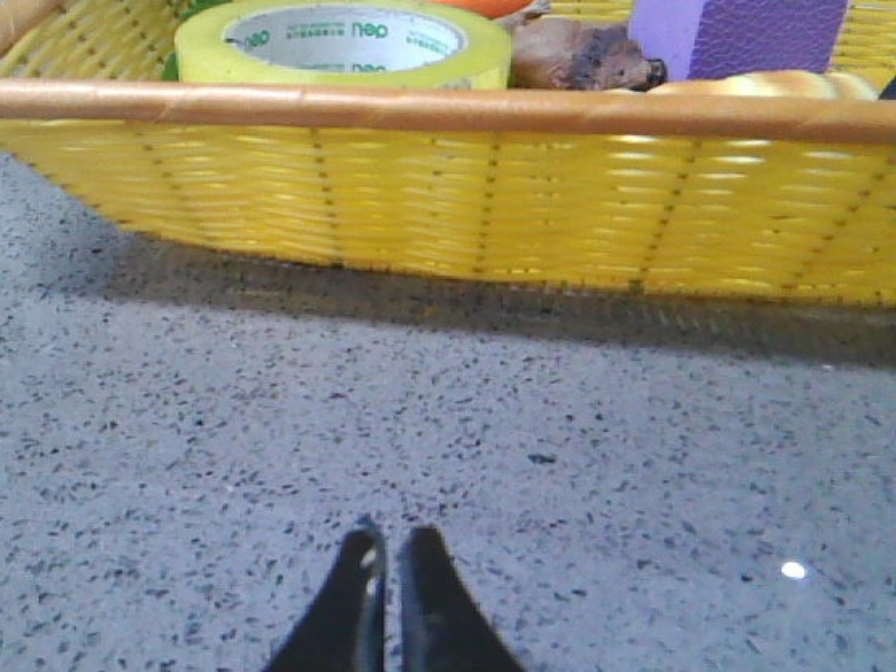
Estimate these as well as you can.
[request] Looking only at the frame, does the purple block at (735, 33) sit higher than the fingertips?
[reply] Yes.
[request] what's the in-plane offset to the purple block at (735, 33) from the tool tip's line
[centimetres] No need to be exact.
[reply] Right: 14 centimetres / up: 8 centimetres.
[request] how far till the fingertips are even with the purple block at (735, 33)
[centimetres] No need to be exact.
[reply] About 23 centimetres.
